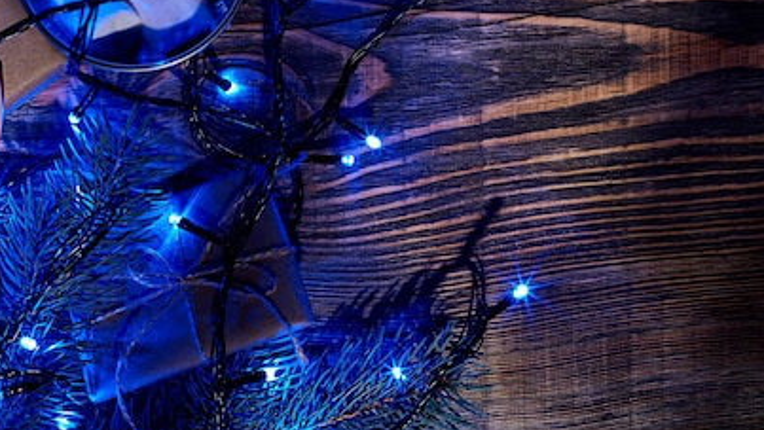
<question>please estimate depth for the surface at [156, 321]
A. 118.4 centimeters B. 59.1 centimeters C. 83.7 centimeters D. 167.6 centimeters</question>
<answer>B. 59.1 centimeters</answer>
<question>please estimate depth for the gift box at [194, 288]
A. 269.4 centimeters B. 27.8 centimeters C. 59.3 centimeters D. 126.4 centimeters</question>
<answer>C. 59.3 centimeters</answer>
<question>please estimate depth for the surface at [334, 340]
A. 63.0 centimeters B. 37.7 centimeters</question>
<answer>A. 63.0 centimeters</answer>
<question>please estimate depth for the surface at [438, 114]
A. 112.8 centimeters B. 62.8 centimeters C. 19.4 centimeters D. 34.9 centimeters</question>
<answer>B. 62.8 centimeters</answer>
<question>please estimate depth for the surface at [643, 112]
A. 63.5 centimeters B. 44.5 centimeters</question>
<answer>A. 63.5 centimeters</answer>
